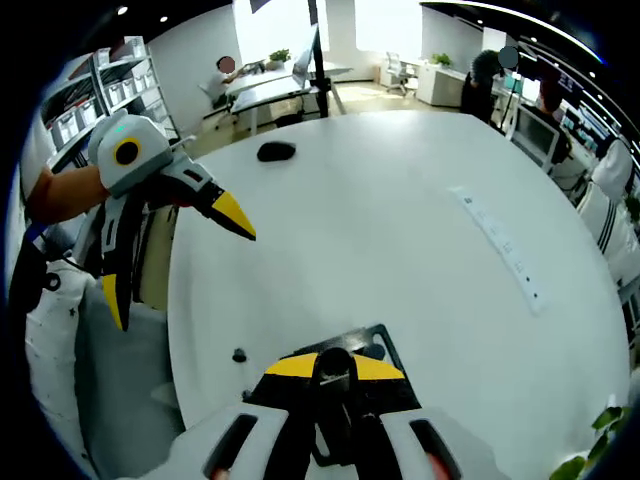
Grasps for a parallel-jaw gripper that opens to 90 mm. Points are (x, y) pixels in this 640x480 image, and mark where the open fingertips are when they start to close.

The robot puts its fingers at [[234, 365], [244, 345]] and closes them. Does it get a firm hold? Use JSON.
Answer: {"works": true}

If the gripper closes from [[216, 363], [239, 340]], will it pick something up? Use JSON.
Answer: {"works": false, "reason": "slips"}

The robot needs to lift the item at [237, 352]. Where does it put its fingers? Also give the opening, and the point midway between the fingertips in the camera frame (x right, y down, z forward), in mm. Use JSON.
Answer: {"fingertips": [[229, 369], [253, 344]], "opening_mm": 50, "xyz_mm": [-114, 129, 233]}

